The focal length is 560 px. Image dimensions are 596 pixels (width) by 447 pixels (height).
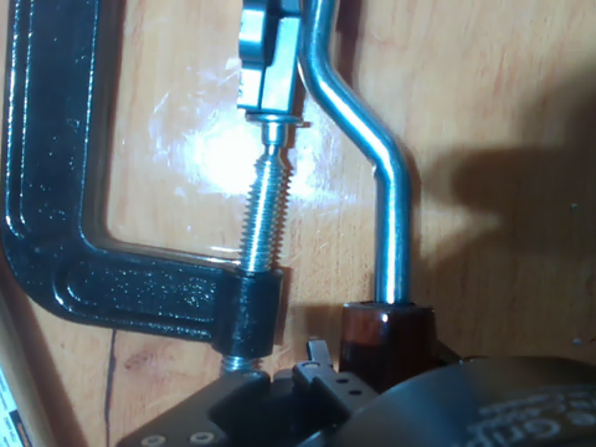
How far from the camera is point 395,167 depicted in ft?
0.649

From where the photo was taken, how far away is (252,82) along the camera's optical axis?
22.9 centimetres

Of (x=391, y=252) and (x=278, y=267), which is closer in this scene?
(x=391, y=252)

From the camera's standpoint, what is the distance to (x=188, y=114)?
256 millimetres

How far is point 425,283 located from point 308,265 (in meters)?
0.053

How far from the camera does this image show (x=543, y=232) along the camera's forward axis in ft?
0.823

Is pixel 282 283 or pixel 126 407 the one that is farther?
pixel 126 407

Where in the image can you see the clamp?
(60, 248)

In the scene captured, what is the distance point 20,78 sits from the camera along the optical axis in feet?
0.803

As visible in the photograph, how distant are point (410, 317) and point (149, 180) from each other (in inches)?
5.61

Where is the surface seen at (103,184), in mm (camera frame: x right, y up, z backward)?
(-91, 18, -261)

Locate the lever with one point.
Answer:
[376,162]

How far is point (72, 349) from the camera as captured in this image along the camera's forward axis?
0.272 metres

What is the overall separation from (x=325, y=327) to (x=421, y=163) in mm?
87

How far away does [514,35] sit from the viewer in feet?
0.797

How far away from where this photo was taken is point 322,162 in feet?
0.834

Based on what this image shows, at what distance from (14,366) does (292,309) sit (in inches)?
5.02

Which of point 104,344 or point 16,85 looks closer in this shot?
point 16,85

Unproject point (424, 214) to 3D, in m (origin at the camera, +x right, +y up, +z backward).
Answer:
(0.056, 0.004, -0.253)
